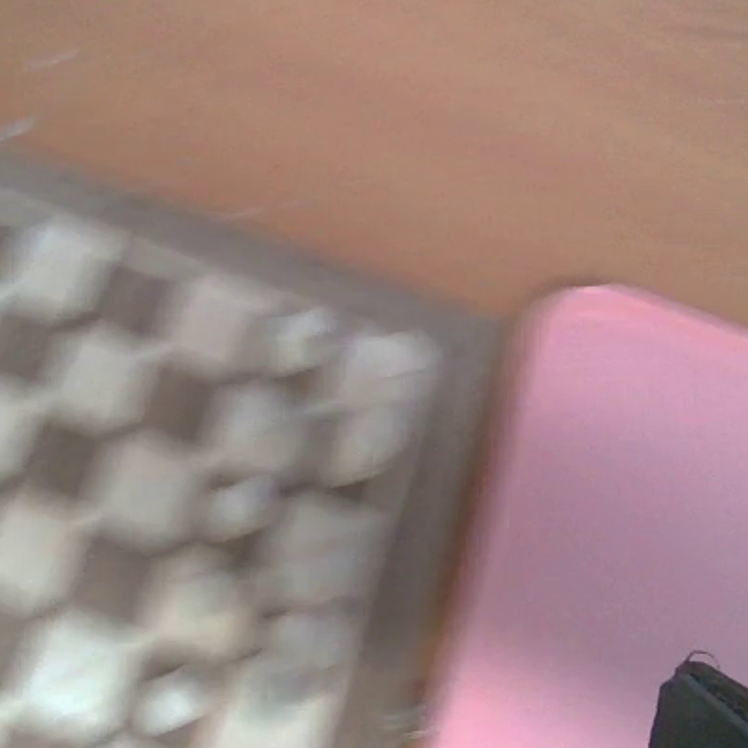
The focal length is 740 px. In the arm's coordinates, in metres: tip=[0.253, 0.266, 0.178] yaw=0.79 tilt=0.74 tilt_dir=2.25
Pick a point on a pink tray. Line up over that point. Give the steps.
Pink tray: pixel (694, 494)
Going straight down, the gripper lands at: (261, 672)
Gap right in the image ≈ 0.170 m
Gap up in the image ≈ 0.067 m
Image right, in the arm's axes = (cos(yaw), sin(yaw)) = (cos(0.79), sin(0.79)) = (0.704, 0.710)
Image up, in the arm's axes = (-sin(yaw), cos(yaw)) = (-0.710, 0.704)
Move = gap right × image right + gap up × image up = 0.170 × (0.704, 0.710) + 0.067 × (-0.710, 0.704) = (0.072, 0.168) m
New position = tip + move = (0.253, 0.266) + (0.072, 0.168) = (0.325, 0.434) m
Length of the move = √(0.072² + 0.168²) = 0.183 m
Lined up before the move (within 0.02 m)? 0.183 ≥ 0.02, so no
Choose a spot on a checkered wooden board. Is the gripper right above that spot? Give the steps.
Checkered wooden board: pixel (19, 451)
Going straight down, the gripper lands at: (261, 672)
Gap right in the image ≈ -0.081 m
Gap up in the image ≈ 0.069 m
Image right, in the arm's axes = (cos(yaw), sin(yaw)) = (cos(0.79), sin(0.79)) = (0.704, 0.710)
Image up, in the arm's axes = (-sin(yaw), cos(yaw)) = (-0.710, 0.704)
Move = gap right × image right + gap up × image up = -0.081 × (0.704, 0.710) + 0.069 × (-0.710, 0.704) = (-0.106, -0.009) m
New position = tip + move = (0.253, 0.266) + (-0.106, -0.009) = (0.147, 0.257) m
Length of the move = √((-0.106)² + (-0.009)²) = 0.106 m
Lined up (within 0.02 m)? 0.106 ≥ 0.02, so no
